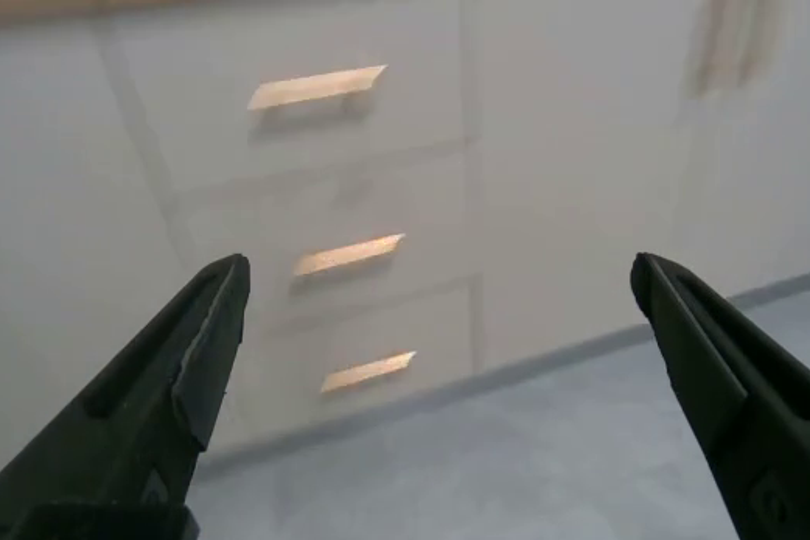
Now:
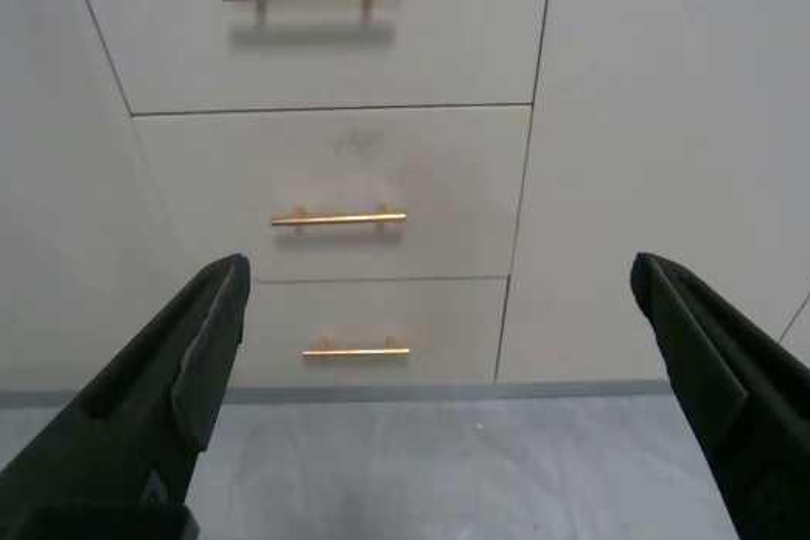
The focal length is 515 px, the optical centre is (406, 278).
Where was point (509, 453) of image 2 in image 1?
[507, 425]
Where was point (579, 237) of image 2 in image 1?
[516, 234]
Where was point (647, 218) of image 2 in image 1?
[558, 210]
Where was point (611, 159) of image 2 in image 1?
[527, 171]
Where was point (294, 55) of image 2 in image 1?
[300, 137]
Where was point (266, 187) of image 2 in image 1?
[280, 246]
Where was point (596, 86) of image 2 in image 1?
[508, 123]
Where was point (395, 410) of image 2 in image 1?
[402, 423]
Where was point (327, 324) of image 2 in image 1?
[335, 358]
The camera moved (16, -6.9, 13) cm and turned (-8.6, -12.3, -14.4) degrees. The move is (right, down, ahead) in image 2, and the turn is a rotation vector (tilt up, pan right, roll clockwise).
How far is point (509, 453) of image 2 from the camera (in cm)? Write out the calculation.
Same point in image 1: (507, 425)
Lens distortion: small
With the camera's turn undone = (507, 425) rotated by (8.6, 12.3, 14.4) degrees = (590, 386)
Disparity in x = 590 - 509 = 81 px
Pixels from centre = 590 - 406 = 184 px
Depth = (focal length * move right - pixels from centre * move ahead) / disparity = (515 * 16 - 184 * 13) / 81 = (8240 - 2392) / 81 = 5848 / 81 = 72.2 cm
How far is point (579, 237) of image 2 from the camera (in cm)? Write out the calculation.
Same point in image 1: (516, 234)
Lens distortion: small
With the camera's turn undone = (516, 234) rotated by (8.6, 12.3, 14.4) degrees = (661, 195)
Disparity in x = 661 - 579 = 82 px
Pixels from centre = 661 - 406 = 255 px
Depth = (focal length * move right - pixels from centre * move ahead) / disparity = (515 * 16 - 255 * 13) / 82 = (8240 - 3315) / 82 = 4925 / 82 = 60.1 cm
